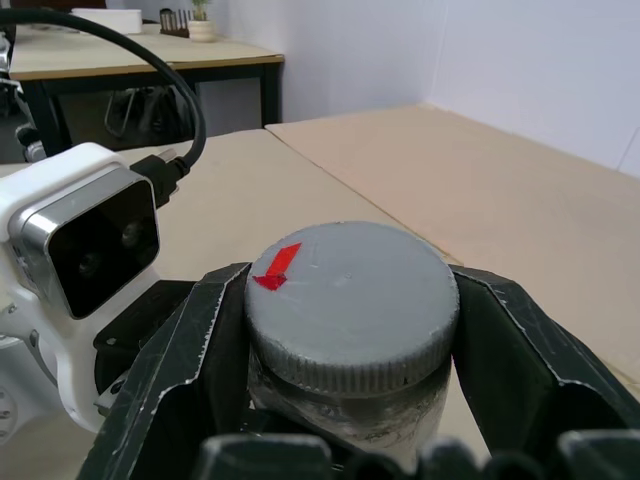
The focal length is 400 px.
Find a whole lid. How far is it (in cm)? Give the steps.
Location: (351, 300)
Edge pixels: (246, 310), (458, 310)
Span in the image = 458 - 246 = 212 px
True span ≈ 4.4 cm
Depth = focal length * true span / span in the image = 400 * 4.4 / 212 = 8.3 cm
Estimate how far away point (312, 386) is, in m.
0.08
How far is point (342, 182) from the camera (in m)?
0.54
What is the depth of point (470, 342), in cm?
8.2
